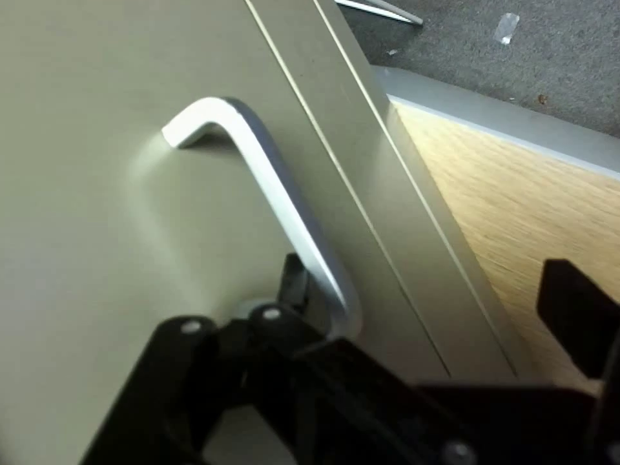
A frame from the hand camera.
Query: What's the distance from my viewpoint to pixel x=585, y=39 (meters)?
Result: About 1.044 metres
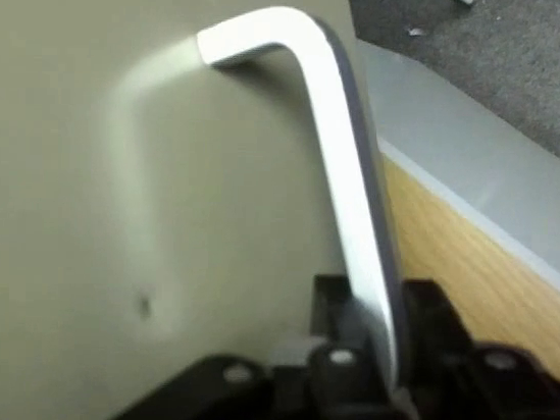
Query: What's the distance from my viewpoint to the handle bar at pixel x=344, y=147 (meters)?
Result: About 0.157 metres
